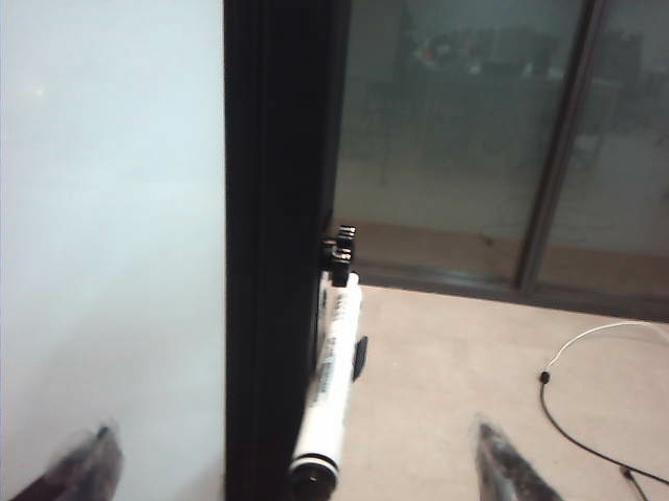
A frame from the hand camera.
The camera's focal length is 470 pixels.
Input: Depth of the whiteboard near (105, 208) from the viewer? Use a full sentence.
Output: The range from the camera to the whiteboard near (105, 208) is 0.179 metres.
Input: What's the 3D distance the pen near (329, 381) to the point at (182, 242)? Reply in plain English.
Output: Straight-line distance, the pen near (329, 381) to the point at (182, 242): 0.076 metres.
Input: is the pen near (329, 381) closer than 0.4 metres to the camera
Answer yes or no.
Output: yes
Input: does the point at (578, 26) sit closer to the lens than the point at (264, 235) does
Answer yes or no.
Output: no
Input: Give me the range from the camera to the point at (182, 242). Use a full sentence.
Output: The camera is separated from the point at (182, 242) by 0.181 metres.
Input: distance from camera to the point at (275, 370)? Use a full sentence.
Output: The photo places the point at (275, 370) at a depth of 0.180 metres.
